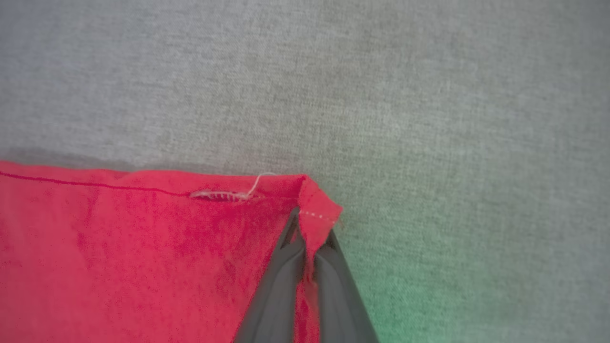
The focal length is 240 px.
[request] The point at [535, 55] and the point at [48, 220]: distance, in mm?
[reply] 256mm
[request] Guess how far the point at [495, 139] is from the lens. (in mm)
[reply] 111mm
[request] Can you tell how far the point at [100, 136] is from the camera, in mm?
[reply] 114mm
